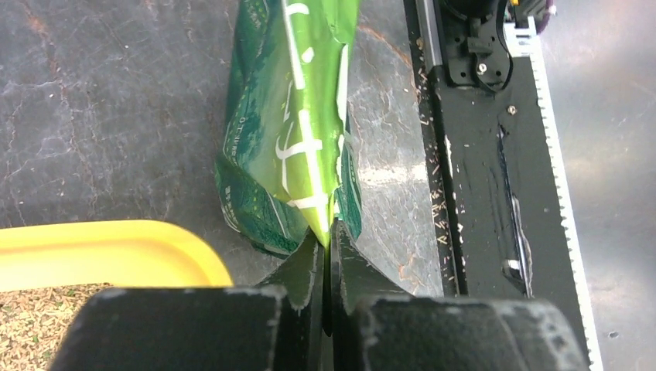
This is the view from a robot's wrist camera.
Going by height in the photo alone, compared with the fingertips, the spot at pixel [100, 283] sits lower.
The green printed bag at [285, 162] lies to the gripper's left.
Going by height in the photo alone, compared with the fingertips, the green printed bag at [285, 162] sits higher.
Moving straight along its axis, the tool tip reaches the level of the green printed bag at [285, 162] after 0.9 cm.
